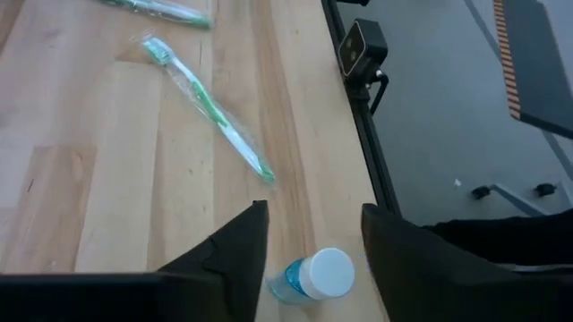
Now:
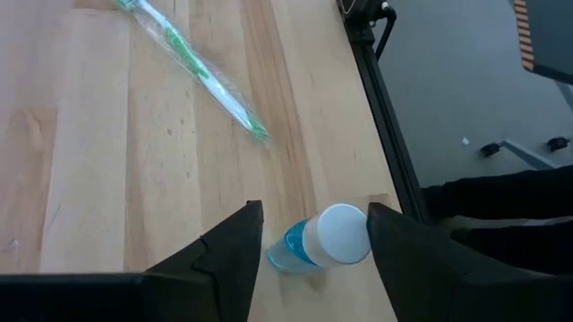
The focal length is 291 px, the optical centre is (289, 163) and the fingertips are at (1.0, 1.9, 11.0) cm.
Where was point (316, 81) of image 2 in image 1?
[318, 133]
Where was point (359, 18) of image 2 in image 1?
[357, 81]
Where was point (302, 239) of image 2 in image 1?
[299, 274]
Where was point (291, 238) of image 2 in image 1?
[290, 273]
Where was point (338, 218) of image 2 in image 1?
[328, 260]
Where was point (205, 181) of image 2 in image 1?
[219, 216]
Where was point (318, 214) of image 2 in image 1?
[312, 255]
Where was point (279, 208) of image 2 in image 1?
[282, 244]
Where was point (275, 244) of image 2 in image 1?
[276, 276]
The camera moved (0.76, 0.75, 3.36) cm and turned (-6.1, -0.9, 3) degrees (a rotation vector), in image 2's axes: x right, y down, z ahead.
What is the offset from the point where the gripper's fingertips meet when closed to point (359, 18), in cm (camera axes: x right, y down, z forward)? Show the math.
Same point in image 1: (357, 81)
Lens distortion: small
With the camera's turn undone = (357, 81) rotated by (6.1, 0.9, -3) degrees = (359, 42)
Disparity in y = 42 - 18 = 24 px
Pixels from centre = 42 - 163 = -121 px
Depth = (focal length * move down - pixels from centre * move ahead) / disparity = (291 * 0.75 - (-121) * 3.36) / 24 = (218.25 - (-406.56)) / 24 = 624.81 / 24 = 26.0 cm
Right of the camera ~ 6.3 cm
Down from the camera ~ -13.1 cm
Offset = (right, down, depth) - fingertips = (6.3, -13.1, 26.0) - (1.0, 1.9, 11.0) = (5.3, -15.0, 15.0) cm
Between the fingers? no
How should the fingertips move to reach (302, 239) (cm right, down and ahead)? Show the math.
Same point in image 1: (299, 274)
Lens distortion: small
With the camera's turn undone = (299, 274) rotated by (6.1, 0.9, -3) degrees = (308, 239)
Disparity in x = 308 - 302 = 6 px, too small to triangulate
Depth by eye ~ 12.1 cm
Right of the camera = (x - centre x) * depth / focal length = (302 - 289) * 12.1 / 291 = 0.5 cm
Down from the camera = (y - centre y) * depth / focal length = (239 - 163) * 12.1 / 291 = 3.2 cm
Offset = (right, down, depth) - fingertips = (0.5, 3.2, 12.1) - (1.0, 1.9, 11.0) = (-0.5, 1.3, 1.1) cm
Between the fingers? maybe
